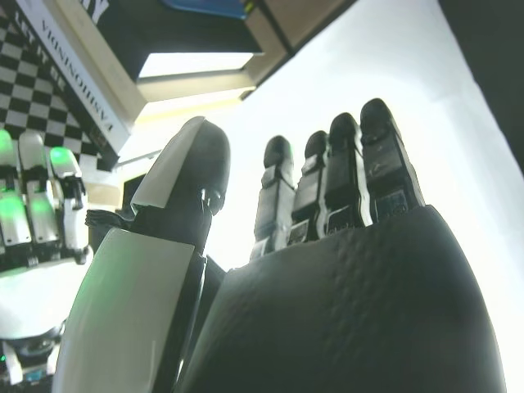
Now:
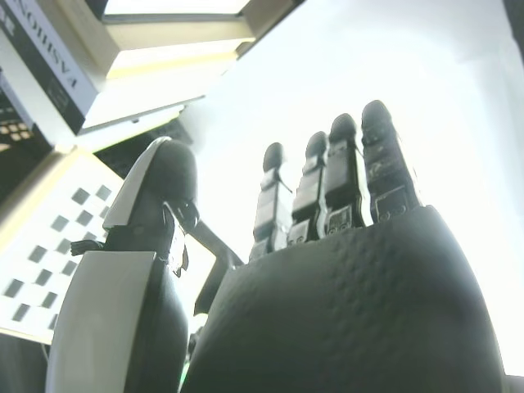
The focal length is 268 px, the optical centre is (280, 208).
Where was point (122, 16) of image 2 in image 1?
[150, 78]
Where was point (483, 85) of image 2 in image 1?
[453, 120]
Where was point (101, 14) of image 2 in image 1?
[136, 78]
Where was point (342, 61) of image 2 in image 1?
[331, 103]
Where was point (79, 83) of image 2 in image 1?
[114, 127]
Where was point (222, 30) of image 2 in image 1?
[227, 83]
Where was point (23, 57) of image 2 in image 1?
[67, 107]
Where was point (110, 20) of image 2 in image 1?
[141, 81]
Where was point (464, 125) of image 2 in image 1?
[441, 154]
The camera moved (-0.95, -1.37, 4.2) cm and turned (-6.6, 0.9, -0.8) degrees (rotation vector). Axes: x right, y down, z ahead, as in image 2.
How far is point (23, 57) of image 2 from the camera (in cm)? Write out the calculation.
Same point in image 1: (67, 107)
Lens distortion: too large to triangulate
Estimated depth ≈ 21.7 cm
